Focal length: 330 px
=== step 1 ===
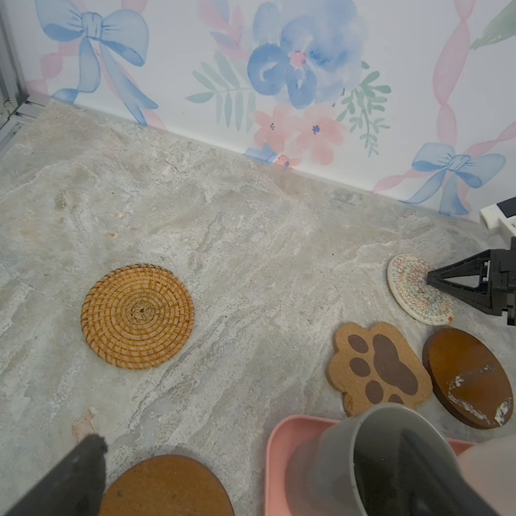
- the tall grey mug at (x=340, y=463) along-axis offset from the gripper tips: 6 cm
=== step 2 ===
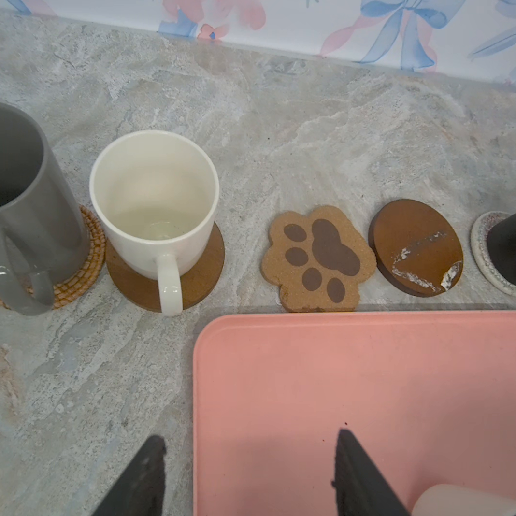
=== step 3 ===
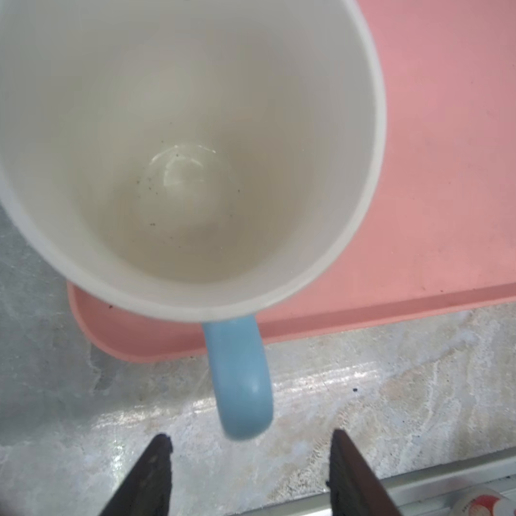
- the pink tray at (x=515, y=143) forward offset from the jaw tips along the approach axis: 14 cm
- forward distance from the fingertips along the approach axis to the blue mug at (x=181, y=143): 9 cm
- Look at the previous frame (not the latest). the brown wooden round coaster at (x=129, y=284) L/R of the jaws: Left
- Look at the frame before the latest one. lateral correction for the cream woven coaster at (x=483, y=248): Right
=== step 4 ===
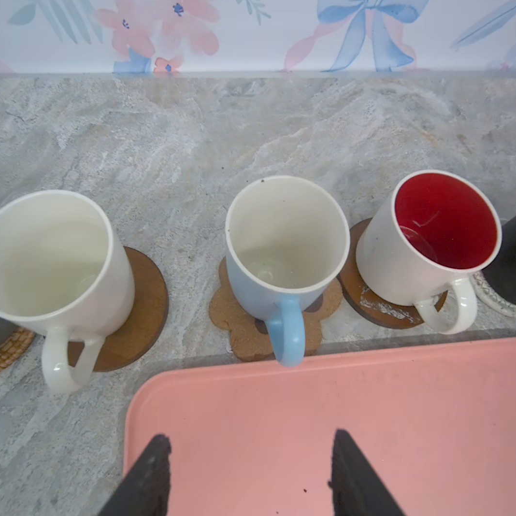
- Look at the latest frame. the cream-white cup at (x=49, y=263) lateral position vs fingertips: 15 cm to the left
